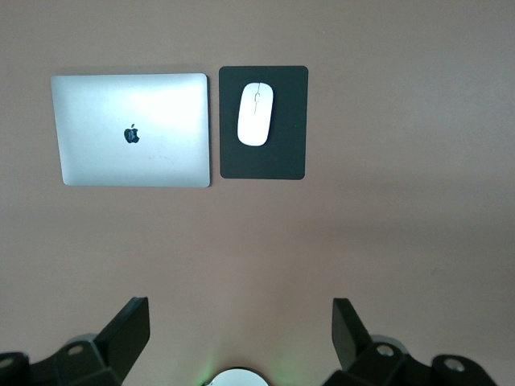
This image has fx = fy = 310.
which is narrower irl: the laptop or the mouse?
The mouse.
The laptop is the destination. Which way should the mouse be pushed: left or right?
Left.
